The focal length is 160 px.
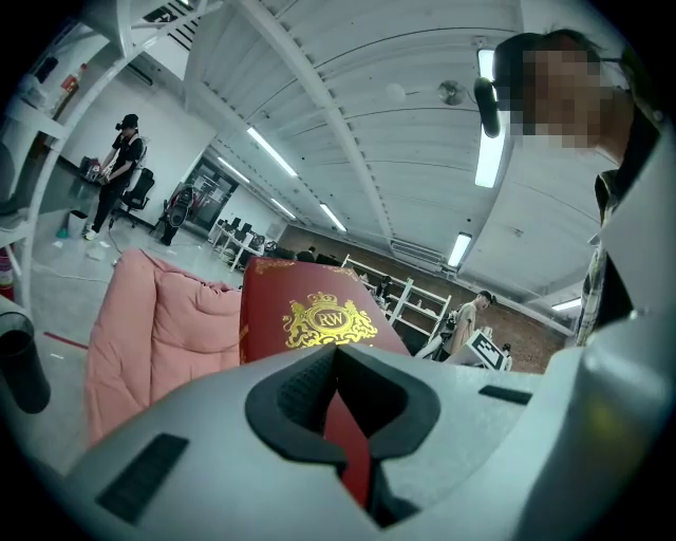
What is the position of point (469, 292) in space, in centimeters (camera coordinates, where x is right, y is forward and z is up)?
(339.3, 339.1, -62.7)

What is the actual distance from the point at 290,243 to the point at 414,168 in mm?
4096

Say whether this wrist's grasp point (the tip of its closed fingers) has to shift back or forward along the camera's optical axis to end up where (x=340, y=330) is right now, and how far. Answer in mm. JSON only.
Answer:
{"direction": "forward", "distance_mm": 65}

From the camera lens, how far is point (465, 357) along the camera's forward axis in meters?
0.153

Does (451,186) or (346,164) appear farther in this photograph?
(346,164)

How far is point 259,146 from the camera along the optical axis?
2.401m

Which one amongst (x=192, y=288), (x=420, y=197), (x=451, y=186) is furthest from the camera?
(x=420, y=197)

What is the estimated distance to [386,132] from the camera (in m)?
1.565

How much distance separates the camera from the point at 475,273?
10.419 feet

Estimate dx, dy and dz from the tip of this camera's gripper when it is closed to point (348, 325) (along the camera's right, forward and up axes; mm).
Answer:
(4, 73, -16)

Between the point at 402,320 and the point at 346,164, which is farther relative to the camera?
the point at 402,320

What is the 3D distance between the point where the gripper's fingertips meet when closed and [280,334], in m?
0.077

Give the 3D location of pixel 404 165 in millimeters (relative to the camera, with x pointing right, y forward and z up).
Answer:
(933, 1921, 1448)

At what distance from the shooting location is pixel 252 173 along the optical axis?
13.842ft

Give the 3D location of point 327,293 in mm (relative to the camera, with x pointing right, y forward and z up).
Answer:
(-13, 213, -34)

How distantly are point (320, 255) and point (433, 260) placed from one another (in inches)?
129.36

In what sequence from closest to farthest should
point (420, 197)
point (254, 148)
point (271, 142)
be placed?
1. point (420, 197)
2. point (271, 142)
3. point (254, 148)

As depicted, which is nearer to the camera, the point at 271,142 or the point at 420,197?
the point at 420,197

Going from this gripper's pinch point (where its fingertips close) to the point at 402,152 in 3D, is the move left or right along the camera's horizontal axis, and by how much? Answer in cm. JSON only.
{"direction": "right", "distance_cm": 84.6}

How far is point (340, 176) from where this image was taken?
2.906 metres

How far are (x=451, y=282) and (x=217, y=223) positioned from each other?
7052 mm

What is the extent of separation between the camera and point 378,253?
4.670m

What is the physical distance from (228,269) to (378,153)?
155.01 inches

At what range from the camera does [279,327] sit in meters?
0.153

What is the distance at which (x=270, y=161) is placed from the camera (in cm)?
332.7

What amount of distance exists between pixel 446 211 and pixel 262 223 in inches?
194.17

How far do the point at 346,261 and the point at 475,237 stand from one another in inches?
130.88
